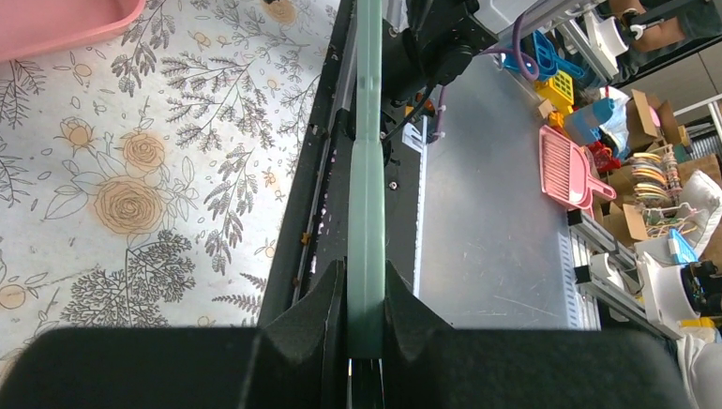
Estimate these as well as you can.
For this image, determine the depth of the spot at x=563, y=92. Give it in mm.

~823 millimeters

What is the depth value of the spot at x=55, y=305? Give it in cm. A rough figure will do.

~23 centimeters

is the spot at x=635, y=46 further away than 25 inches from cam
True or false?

true

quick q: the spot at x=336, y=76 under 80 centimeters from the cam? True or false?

true

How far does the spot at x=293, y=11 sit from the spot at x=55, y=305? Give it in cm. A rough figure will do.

~35 centimeters

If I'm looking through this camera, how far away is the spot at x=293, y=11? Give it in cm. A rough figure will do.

~43 centimeters

